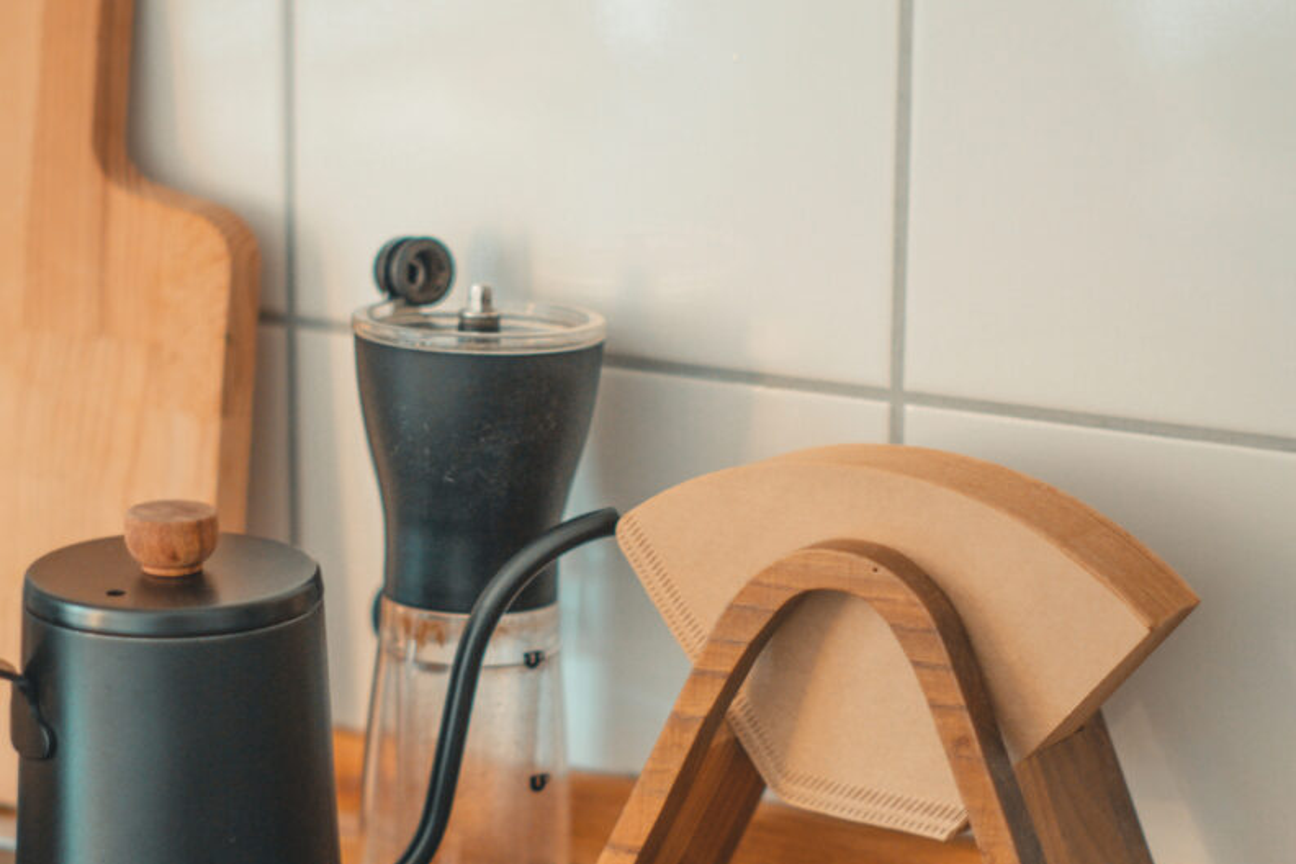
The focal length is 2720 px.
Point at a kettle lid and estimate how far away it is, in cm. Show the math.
Pixel: (171, 580)
Opposite edges: (23, 583), (318, 576)
Apparent size = √((318 - 23)² + (583 - 576)²) = 295 px
Actual size ≈ 8.1 cm
Distance = focal length × actual size / apparent size = 2720 × 8.1 / 295 = 74.7 cm
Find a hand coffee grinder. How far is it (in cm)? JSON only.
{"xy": [442, 547], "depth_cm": 82.9}
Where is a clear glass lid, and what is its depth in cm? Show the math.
Pixel: (478, 326)
Opposite edges: (354, 323), (603, 329)
Apparent size = √((603 - 354)² + (329 - 323)²) = 249 px
Actual size ≈ 7.6 cm
Distance = focal length × actual size / apparent size = 2720 × 7.6 / 249 = 83.0 cm
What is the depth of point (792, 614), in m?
0.766
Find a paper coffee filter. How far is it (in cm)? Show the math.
Pixel: (850, 657)
Opposite edges: (648, 593), (1164, 632)
Apparent size = √((1164 - 648)² + (632 - 593)²) = 517 px
Actual size ≈ 14.4 cm
Distance = focal length × actual size / apparent size = 2720 × 14.4 / 517 = 75.8 cm
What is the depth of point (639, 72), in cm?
85.0
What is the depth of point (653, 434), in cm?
87.1
